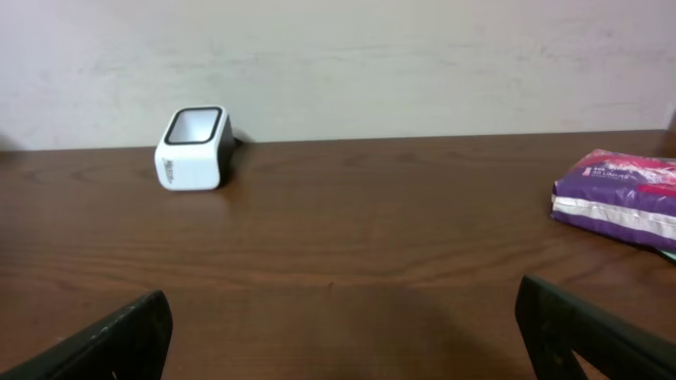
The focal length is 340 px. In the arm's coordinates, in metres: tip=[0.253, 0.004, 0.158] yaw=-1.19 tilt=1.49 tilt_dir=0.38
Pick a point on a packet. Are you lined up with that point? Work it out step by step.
Packet: pixel (617, 195)
Going straight down, the gripper lands: below the picture
Gap right in the picture ≈ 0.272 m
Gap up in the picture ≈ 0.225 m
Picture right, in the arm's axes = (cos(yaw), sin(yaw)) = (cos(-1.19), sin(-1.19)) = (0.372, -0.928)
Picture up, in the arm's axes = (-sin(yaw), cos(yaw)) = (0.928, 0.372)
Move = gap right × picture right + gap up × picture up = 0.272 × (0.372, -0.928) + 0.225 × (0.928, 0.372) = (0.310, -0.169) m
Goal = tip + move = (0.253, 0.004) + (0.310, -0.169) = (0.563, -0.165) m
Distance to move = √(0.310² + (-0.169)²) = 0.353 m
Lined up (within 0.02 m)? 0.353 ≥ 0.02, so no
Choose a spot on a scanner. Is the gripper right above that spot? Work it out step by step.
Scanner: pixel (194, 147)
Going straight down, the gripper lands: below the picture
Gap right in the picture ≈ -0.190 m
Gap up in the picture ≈ 0.351 m
Picture right, in the arm's axes = (cos(yaw), sin(yaw)) = (cos(-1.19), sin(-1.19)) = (0.372, -0.928)
Picture up, in the arm's axes = (-sin(yaw), cos(yaw)) = (0.928, 0.372)
Move = gap right × picture right + gap up × picture up = -0.190 × (0.372, -0.928) + 0.351 × (0.928, 0.372) = (0.255, 0.307) m
Goal = tip + move = (0.253, 0.004) + (0.255, 0.307) = (0.508, 0.311) m
Distance to move = √(0.255² + 0.307²) = 0.399 m
Lined up (within 0.02 m)? 0.399 ≥ 0.02, so no
